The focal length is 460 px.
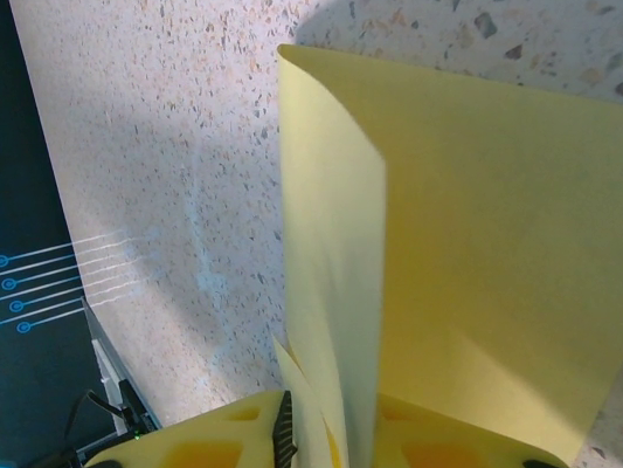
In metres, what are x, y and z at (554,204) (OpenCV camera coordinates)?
(0.042, -0.005, 0.078)

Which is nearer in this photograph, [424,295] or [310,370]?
[424,295]

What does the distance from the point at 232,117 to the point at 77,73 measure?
243 millimetres

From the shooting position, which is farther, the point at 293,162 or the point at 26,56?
the point at 26,56

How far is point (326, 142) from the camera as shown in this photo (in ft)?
0.348

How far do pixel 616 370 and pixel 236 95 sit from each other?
0.134 m

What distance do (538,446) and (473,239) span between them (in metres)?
0.046

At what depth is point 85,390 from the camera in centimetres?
75.8

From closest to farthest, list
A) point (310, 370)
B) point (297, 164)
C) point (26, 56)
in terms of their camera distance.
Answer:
1. point (297, 164)
2. point (310, 370)
3. point (26, 56)

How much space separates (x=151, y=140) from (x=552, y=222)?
216 millimetres

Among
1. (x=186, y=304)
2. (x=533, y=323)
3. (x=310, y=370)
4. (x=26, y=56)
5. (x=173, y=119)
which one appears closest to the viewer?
(x=533, y=323)

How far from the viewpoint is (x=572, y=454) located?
8.9 cm

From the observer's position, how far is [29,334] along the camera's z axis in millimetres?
681

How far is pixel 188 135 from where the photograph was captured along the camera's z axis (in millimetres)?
202

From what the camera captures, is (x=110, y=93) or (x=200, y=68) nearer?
(x=200, y=68)

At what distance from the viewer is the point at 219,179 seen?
0.617 feet

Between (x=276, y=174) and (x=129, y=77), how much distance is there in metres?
0.146

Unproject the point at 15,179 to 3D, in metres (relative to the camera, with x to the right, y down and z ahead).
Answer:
(-0.391, -0.072, 0.601)

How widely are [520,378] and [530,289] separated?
0.82 inches

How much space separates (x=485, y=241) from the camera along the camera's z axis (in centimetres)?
9.1

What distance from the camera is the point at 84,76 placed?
12.92 inches

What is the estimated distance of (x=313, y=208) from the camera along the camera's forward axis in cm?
11.6

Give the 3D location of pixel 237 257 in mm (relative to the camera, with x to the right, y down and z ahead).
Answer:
(-31, 10, 194)
